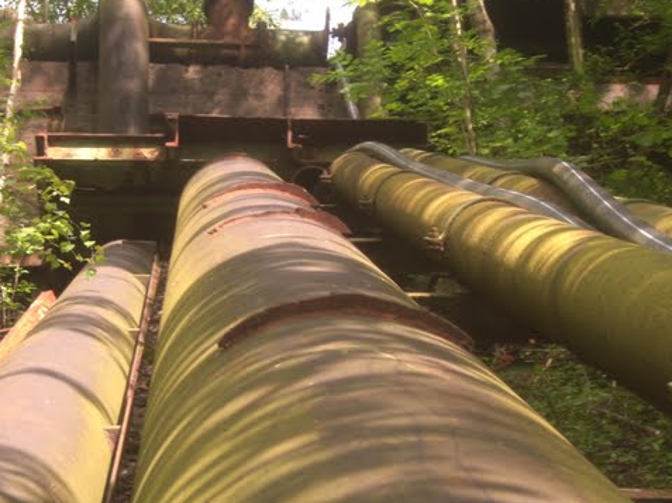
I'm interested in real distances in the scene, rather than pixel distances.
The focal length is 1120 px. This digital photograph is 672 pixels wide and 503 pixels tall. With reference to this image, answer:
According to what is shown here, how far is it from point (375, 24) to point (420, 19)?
2.05 m

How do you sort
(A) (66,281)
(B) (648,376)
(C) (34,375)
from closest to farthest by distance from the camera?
(B) (648,376) → (C) (34,375) → (A) (66,281)

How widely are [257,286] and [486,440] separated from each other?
1505 mm

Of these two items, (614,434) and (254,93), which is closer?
(614,434)

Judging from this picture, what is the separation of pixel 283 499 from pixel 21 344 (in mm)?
3888

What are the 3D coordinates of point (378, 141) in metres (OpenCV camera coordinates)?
(0.33, -0.87, 8.83)

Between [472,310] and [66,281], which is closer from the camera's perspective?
[472,310]

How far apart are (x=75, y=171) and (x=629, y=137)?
437 cm

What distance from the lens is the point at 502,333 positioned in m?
5.64

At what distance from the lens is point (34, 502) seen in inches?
123

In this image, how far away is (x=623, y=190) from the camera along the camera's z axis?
30.3 ft

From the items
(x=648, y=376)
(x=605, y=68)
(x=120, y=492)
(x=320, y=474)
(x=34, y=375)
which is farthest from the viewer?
(x=605, y=68)

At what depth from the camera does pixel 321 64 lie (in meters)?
14.0

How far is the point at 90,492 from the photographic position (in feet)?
11.5

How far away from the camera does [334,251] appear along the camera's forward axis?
355 cm

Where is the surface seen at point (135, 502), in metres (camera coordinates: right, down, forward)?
(-0.40, 0.50, 2.22)

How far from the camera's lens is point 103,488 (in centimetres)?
371

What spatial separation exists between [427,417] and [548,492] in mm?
282

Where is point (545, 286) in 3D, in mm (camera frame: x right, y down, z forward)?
(739, 124, 3950)

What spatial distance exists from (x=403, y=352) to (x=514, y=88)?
28.7 feet

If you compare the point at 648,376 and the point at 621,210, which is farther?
the point at 621,210

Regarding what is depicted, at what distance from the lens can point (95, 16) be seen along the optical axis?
1328cm

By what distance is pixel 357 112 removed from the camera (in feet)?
42.2
